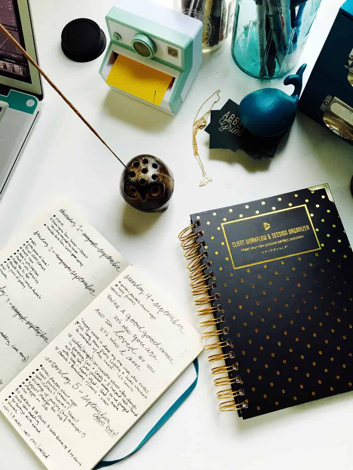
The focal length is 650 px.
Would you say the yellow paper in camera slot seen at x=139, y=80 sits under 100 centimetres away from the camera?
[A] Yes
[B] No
A
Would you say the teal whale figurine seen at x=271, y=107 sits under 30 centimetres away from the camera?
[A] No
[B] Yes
A
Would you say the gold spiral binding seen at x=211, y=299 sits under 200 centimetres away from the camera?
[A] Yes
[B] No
A
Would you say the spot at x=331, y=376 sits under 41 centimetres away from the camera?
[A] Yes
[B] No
B
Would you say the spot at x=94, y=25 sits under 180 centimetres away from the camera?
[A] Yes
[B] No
A
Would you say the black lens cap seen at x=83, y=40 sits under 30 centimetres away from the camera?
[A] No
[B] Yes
A
